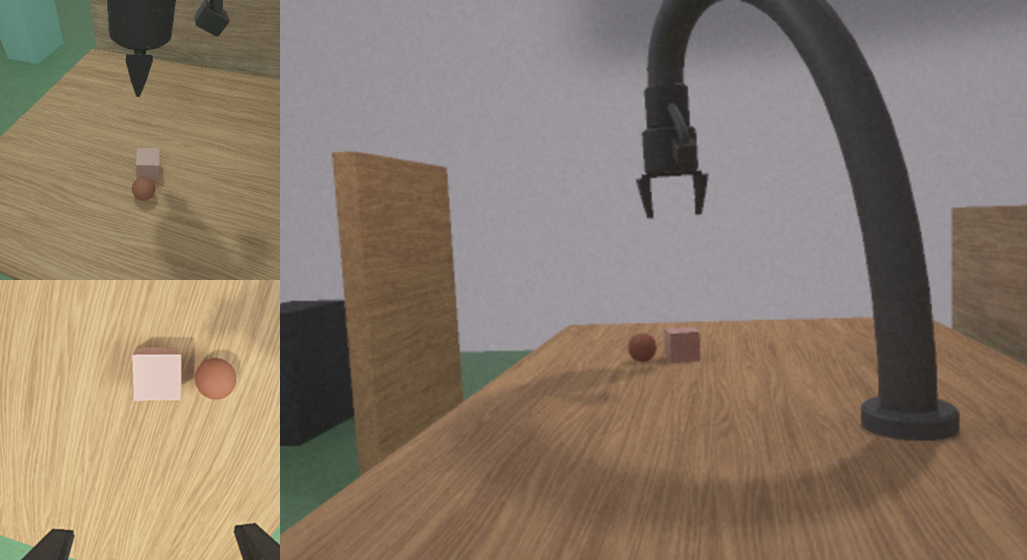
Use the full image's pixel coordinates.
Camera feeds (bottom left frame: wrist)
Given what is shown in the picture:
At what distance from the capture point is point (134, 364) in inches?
9.75

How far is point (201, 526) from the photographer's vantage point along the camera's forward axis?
1.249ft

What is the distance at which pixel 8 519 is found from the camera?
405mm

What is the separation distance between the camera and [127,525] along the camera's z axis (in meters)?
0.39

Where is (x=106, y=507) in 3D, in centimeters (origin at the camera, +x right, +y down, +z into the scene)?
(-4.8, 12.4, 37.5)

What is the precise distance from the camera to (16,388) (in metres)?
0.31

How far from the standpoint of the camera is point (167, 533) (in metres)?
0.39

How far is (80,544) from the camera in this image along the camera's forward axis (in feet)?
1.36

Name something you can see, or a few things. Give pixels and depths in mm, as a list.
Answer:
- ball (215, 379): 250 mm
- block (157, 373): 250 mm

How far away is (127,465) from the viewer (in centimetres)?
34.4

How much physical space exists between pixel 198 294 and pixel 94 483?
26.6 cm

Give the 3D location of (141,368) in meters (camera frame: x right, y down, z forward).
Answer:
(0.001, -0.047, 0.249)
